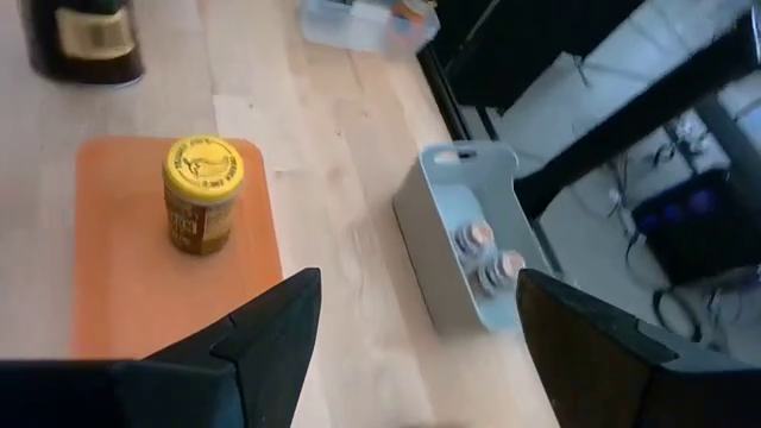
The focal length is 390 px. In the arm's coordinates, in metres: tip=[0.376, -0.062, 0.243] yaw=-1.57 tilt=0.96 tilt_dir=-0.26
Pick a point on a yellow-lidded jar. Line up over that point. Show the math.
Yellow-lidded jar: pixel (205, 161)
Where the gripper would land: (286, 392)
Offset right in the image ≈ -0.087 m
Offset up in the image ≈ 0.120 m
Image right, in the arm's axes = (cos(yaw), sin(yaw)) = (cos(-1.57), sin(-1.57)) = (0.001, -1.000)
Image up, in the arm's axes = (-sin(yaw), cos(yaw)) = (1.000, 0.001)
Move = offset right * image right + offset up * image up = -0.087 * (0.001, -1.000) + 0.120 * (1.000, 0.001) = (0.120, 0.087) m
Target = tip + move = (0.376, -0.062) + (0.120, 0.087) = (0.496, 0.025) m
Length of the move = sqrt(0.120^2 + 0.087^2) = 0.148 m
Already lined up (within 0.02 m)? 0.148 >= 0.02, so no
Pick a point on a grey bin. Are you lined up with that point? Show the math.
Grey bin: pixel (456, 192)
Where the gripper would land: (286, 392)
Offset right in the image ≈ 0.177 m
Offset up in the image ≈ 0.241 m
Image right, in the arm's axes = (cos(yaw), sin(yaw)) = (cos(-1.57), sin(-1.57)) = (0.001, -1.000)
Image up, in the arm's axes = (-sin(yaw), cos(yaw)) = (1.000, 0.001)
Move = offset right * image right + offset up * image up = 0.177 * (0.001, -1.000) + 0.241 * (1.000, 0.001) = (0.241, -0.177) m
Target = tip + move = (0.376, -0.062) + (0.241, -0.177) = (0.617, -0.239) m
Length of the move = sqrt(0.241^2 + (-0.177)^2) = 0.299 m
Lined up (within 0.02 m)? 0.299 >= 0.02, so no
